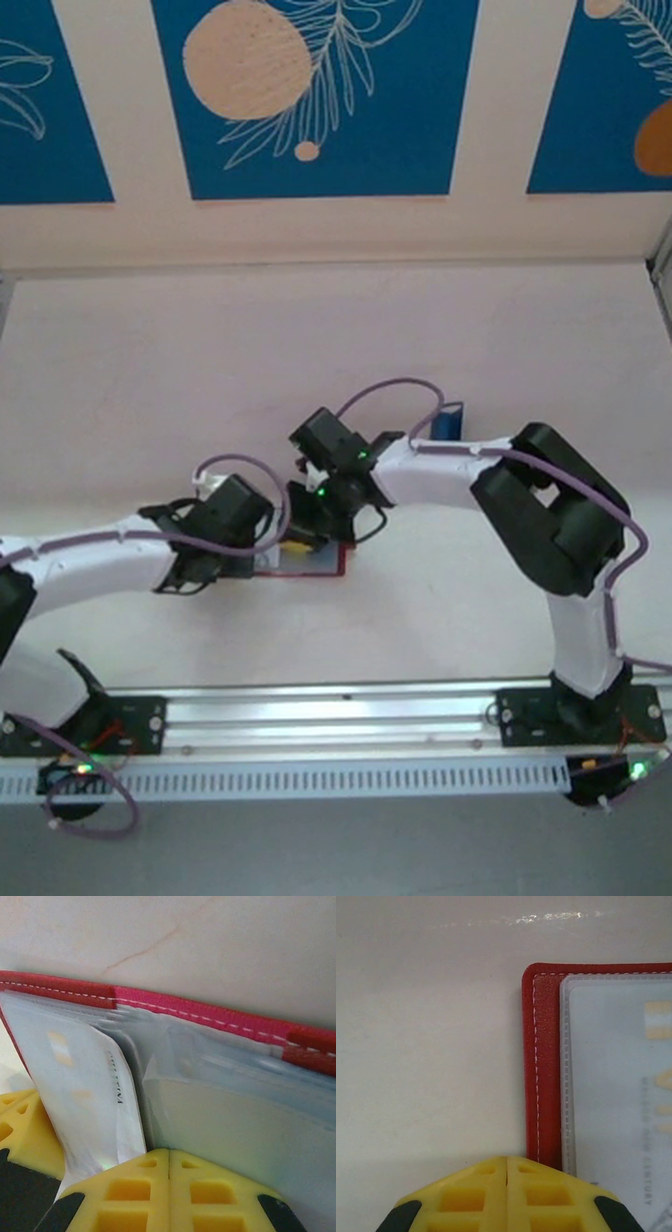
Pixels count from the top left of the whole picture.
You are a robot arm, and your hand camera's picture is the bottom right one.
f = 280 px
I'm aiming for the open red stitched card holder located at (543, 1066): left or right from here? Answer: right
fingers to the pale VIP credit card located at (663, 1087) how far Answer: 5.5 centimeters
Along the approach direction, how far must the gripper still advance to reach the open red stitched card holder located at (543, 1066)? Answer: 0.7 centimeters
